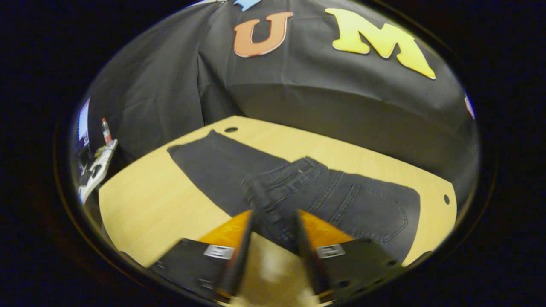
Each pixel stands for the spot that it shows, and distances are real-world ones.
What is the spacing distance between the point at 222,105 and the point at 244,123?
0.749 ft

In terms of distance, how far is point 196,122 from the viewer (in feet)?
2.18

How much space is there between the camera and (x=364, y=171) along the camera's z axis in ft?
0.99

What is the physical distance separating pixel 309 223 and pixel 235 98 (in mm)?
639

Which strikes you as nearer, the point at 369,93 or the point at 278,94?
the point at 369,93

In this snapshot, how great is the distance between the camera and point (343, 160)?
1.117 ft

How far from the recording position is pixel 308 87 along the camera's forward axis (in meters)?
0.40

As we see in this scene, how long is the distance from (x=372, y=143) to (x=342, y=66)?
0.31 metres

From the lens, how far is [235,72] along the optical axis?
1.589 feet

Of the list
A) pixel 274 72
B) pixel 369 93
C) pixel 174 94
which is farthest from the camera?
pixel 174 94

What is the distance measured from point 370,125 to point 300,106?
0.26 meters

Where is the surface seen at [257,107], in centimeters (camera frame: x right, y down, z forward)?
(-6.9, -23.8, 54.5)

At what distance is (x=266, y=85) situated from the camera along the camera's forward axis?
1.512ft

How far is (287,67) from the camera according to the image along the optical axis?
0.40m

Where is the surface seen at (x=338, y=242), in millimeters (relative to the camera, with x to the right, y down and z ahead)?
(45, 68, 71)

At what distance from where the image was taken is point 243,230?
0.10 meters

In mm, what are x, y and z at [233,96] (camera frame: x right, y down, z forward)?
(-189, -324, 571)

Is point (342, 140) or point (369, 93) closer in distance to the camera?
point (369, 93)

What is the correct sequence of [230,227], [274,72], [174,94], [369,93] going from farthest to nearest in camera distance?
[174,94]
[274,72]
[369,93]
[230,227]

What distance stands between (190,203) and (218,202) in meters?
0.06

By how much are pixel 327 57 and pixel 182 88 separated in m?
0.69

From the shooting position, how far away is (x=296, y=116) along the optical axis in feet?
1.61

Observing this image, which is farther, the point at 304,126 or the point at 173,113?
the point at 173,113
